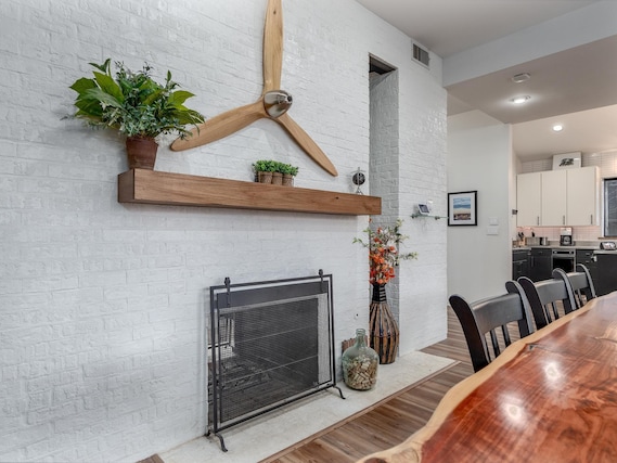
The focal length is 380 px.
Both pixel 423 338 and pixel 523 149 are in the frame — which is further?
pixel 523 149

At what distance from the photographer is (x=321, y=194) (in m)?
2.51

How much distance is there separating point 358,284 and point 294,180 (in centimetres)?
101

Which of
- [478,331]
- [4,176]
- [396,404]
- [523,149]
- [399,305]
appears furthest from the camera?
[523,149]

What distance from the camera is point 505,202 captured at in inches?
200

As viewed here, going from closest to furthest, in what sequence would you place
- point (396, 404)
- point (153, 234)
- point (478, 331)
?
point (478, 331), point (153, 234), point (396, 404)

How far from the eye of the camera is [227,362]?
2.10 meters

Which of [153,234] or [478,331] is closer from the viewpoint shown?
[478,331]

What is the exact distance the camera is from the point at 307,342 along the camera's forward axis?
2.54 metres

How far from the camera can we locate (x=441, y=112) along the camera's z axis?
4.01 meters

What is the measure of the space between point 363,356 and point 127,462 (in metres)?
1.52

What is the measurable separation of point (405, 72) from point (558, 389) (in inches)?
126

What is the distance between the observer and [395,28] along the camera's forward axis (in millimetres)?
3437

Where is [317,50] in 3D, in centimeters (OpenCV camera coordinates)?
(6, -130, 275)

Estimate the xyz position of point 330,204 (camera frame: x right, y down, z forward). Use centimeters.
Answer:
(14, -18, 257)

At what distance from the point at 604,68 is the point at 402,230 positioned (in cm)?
233

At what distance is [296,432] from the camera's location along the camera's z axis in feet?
6.94

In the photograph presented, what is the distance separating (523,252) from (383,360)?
4517mm

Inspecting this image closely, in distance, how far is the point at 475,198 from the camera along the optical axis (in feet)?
17.7

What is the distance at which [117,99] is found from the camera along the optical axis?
160 cm

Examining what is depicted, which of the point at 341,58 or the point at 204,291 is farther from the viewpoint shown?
the point at 341,58

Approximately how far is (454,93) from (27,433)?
4.43 metres

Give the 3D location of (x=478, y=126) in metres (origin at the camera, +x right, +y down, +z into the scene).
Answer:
(2.37, -1.46, 5.41)
